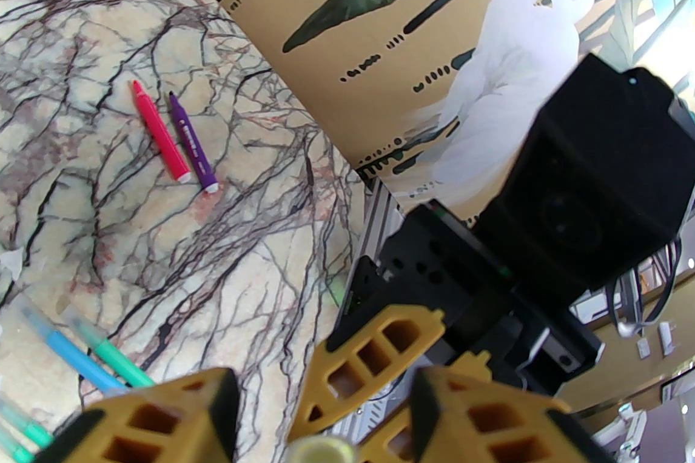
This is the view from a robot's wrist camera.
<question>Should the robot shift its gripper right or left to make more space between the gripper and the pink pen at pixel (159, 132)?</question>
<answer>Right.</answer>
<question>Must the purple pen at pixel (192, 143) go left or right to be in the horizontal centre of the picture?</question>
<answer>Right.</answer>
